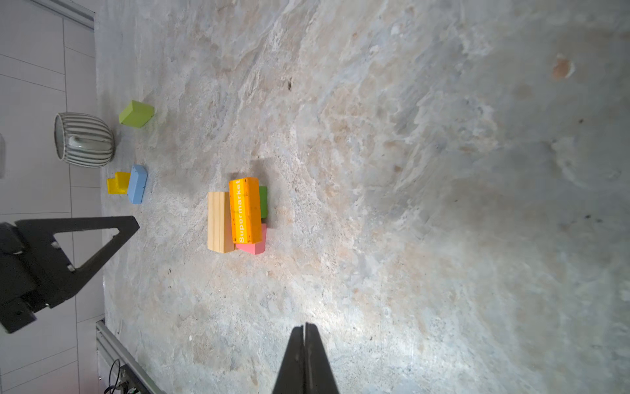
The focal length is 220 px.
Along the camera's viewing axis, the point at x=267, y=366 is 241 mm out.
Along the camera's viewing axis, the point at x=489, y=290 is 131 mm out.
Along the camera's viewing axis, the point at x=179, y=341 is 350 mm out.
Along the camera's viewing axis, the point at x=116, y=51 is 447 mm out.
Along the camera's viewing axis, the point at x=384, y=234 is 164 mm out.
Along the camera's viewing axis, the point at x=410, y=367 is 158 mm out.
